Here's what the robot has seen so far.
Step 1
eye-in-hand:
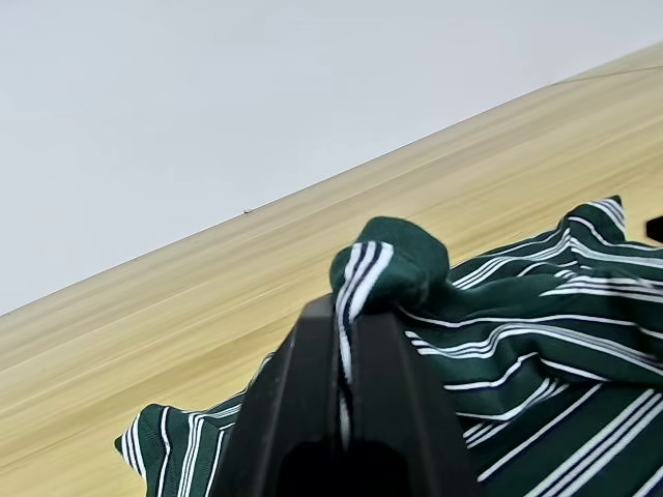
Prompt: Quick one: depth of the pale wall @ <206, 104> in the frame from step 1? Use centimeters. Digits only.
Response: 63.1

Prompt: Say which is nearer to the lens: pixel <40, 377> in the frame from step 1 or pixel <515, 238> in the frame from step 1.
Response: pixel <515, 238> in the frame from step 1

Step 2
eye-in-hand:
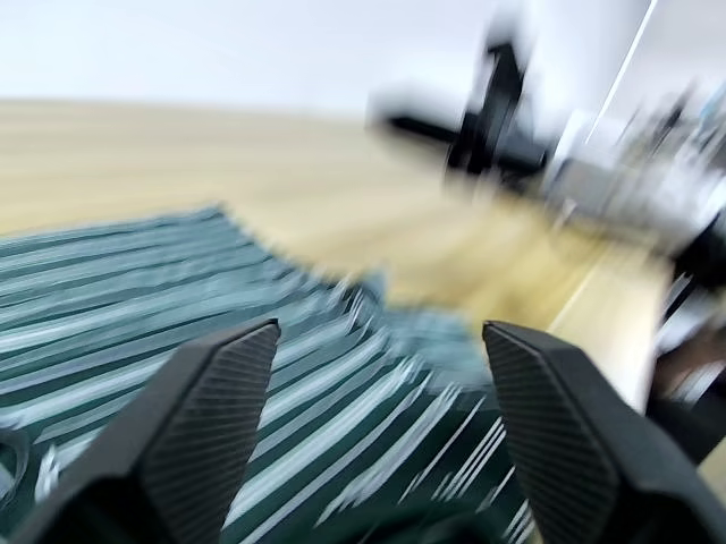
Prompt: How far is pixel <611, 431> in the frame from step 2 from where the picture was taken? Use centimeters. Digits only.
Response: 5.3

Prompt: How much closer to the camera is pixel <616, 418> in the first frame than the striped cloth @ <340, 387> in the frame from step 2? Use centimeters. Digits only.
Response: 10.4

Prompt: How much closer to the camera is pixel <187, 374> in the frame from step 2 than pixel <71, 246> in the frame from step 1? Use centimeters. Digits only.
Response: 60.9

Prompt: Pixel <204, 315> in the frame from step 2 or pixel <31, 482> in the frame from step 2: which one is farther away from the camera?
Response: pixel <204, 315> in the frame from step 2

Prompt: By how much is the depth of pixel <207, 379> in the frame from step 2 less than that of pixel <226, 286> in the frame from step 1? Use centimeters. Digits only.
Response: 34.8

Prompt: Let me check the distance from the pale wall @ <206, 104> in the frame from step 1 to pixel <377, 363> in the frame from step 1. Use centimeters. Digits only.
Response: 71.8

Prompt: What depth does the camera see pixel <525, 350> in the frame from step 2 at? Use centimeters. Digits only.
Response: 7.4

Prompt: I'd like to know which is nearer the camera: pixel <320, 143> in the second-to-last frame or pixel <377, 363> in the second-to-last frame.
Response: pixel <377, 363> in the second-to-last frame

